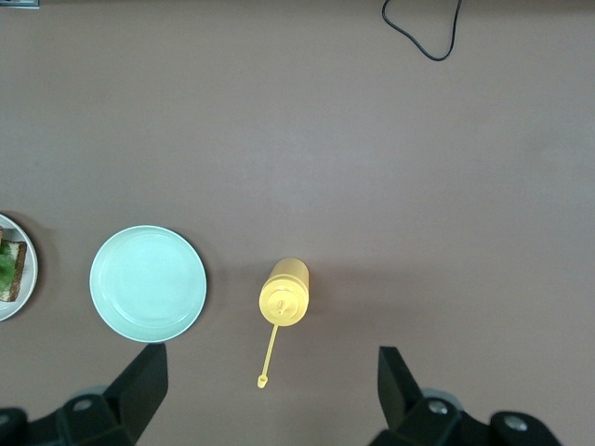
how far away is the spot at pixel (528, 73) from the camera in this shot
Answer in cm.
58.7 cm
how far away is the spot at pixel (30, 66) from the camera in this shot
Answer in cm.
61.1 cm
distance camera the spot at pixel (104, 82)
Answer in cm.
60.9 cm
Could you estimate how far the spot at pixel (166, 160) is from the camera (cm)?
61.3 cm
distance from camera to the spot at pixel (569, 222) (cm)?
59.9 cm
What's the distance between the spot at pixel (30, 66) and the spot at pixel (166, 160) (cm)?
28.5 cm
